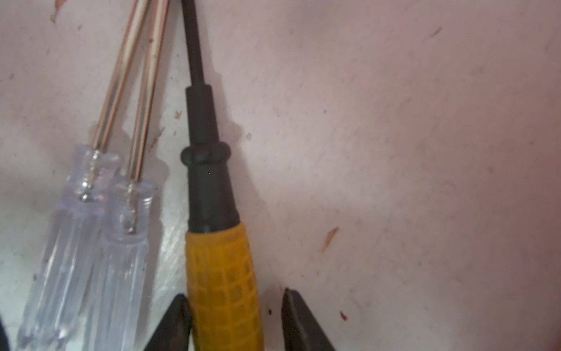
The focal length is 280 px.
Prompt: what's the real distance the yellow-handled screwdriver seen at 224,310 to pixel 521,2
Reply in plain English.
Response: The distance separating the yellow-handled screwdriver seen at 224,310 and pixel 521,2 is roughly 12.7 cm.

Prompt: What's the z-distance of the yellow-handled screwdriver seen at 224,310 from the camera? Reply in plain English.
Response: From where the picture was taken, the yellow-handled screwdriver seen at 224,310 is about 8.3 cm away.

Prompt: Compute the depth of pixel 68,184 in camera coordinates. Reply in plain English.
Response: The range from the camera to pixel 68,184 is 9.0 cm.

